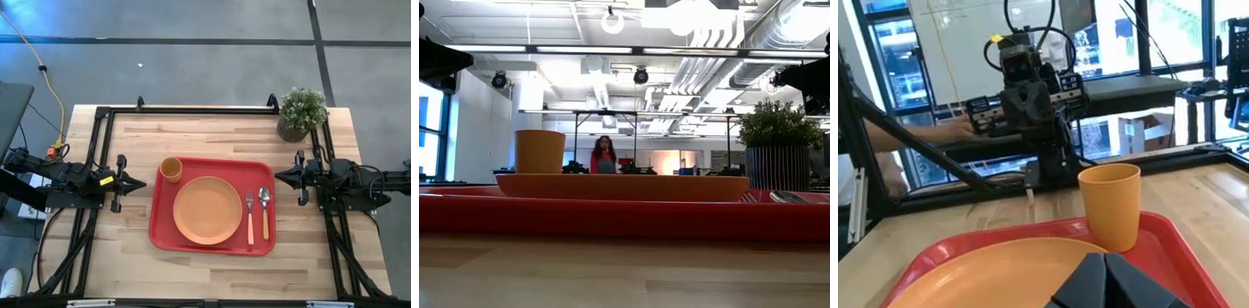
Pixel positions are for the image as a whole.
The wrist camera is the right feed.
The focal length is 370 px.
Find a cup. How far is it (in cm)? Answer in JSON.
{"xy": [1111, 204], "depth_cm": 46.9}
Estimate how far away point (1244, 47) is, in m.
2.167
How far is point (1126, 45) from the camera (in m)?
3.355
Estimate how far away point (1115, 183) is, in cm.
45.7
